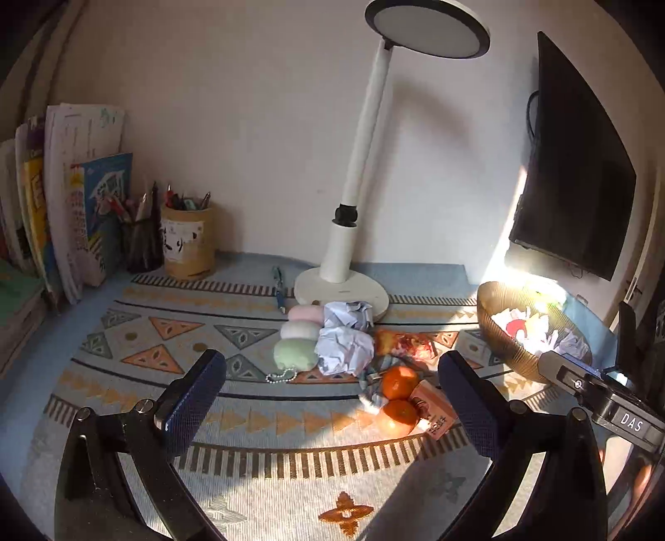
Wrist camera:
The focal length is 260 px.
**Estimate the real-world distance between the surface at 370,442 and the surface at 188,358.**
Best guess: 0.216 m.

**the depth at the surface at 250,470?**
Around 0.160 m.

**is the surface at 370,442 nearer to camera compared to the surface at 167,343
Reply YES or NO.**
YES

